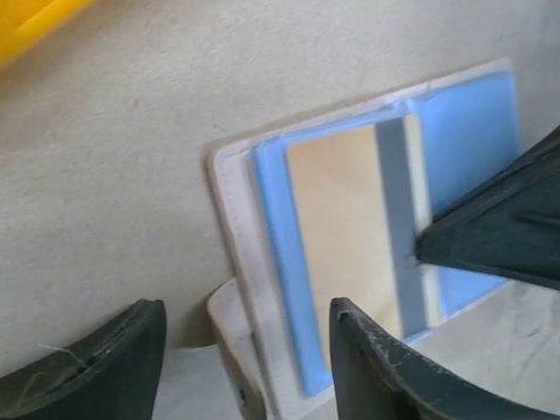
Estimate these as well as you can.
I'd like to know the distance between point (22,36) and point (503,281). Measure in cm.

23.2 cm

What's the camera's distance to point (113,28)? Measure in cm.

13.9 cm

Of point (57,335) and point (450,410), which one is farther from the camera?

Point (57,335)

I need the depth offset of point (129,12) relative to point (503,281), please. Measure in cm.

-10.8 cm

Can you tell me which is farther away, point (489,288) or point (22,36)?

Point (489,288)

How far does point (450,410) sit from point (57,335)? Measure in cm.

11.0 cm

